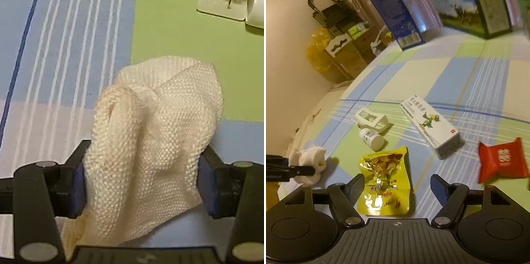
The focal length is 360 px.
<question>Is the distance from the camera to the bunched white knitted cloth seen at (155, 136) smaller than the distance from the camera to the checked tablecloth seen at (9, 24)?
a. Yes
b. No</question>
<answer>a</answer>
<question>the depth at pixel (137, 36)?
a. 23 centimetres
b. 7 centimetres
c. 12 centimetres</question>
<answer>a</answer>
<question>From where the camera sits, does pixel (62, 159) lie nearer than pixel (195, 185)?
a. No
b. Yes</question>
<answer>a</answer>
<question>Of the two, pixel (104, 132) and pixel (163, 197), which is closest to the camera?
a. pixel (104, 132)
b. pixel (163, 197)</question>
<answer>a</answer>
